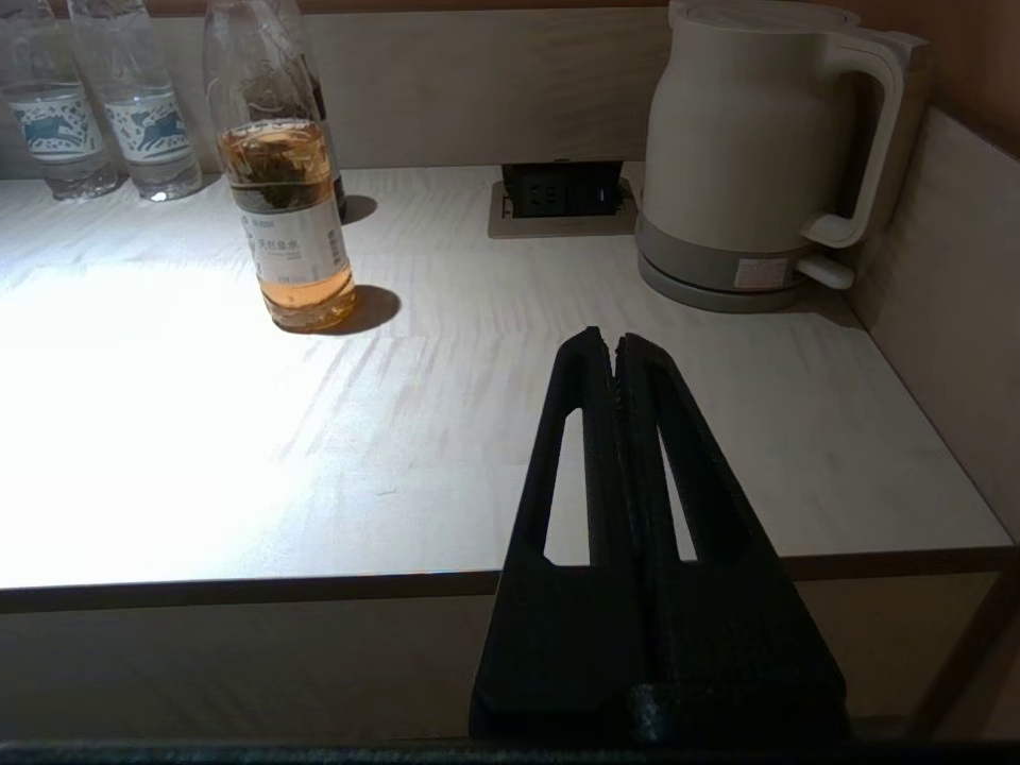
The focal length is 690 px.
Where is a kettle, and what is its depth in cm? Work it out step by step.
Position in the image: (743, 224)
Endpoints: (648, 135), (900, 183)
Size in pixels = √((900 − 648)² + (183 − 135)²) = 257 px
Real size ≈ 16.7 cm
Distance = focal length × real size / size in pixels = 690 × 16.7 / 257 = 44.8 cm
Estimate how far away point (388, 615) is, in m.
0.332
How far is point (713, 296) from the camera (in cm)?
49.4
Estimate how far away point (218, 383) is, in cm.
44.1
